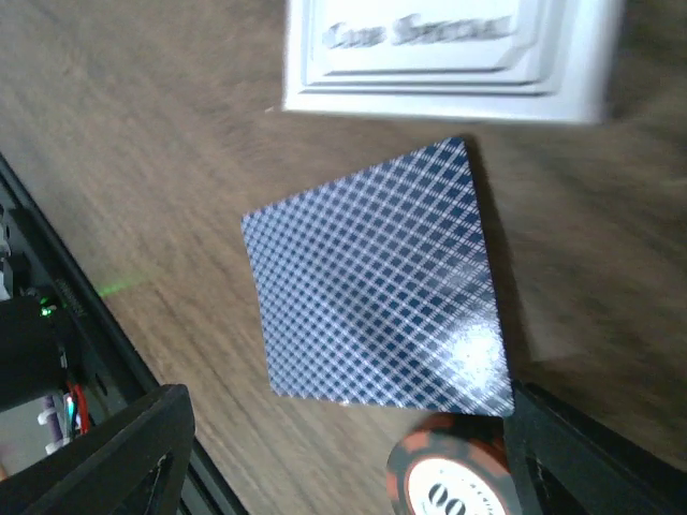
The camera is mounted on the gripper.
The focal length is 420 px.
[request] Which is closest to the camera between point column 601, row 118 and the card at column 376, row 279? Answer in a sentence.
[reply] Of the card at column 376, row 279 and point column 601, row 118, the one nearer the lens is point column 601, row 118.
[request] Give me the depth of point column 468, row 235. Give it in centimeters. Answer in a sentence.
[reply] From the viewpoint of this photo, point column 468, row 235 is 9.4cm away.
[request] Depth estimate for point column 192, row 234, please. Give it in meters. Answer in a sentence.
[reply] Relative to the camera, point column 192, row 234 sits at a depth of 0.167m.
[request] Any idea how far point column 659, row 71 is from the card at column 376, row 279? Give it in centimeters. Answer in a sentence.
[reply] Taking depth into account, point column 659, row 71 and the card at column 376, row 279 are 7.1cm apart.
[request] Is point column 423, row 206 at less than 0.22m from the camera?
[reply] yes
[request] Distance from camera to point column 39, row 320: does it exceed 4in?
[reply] yes
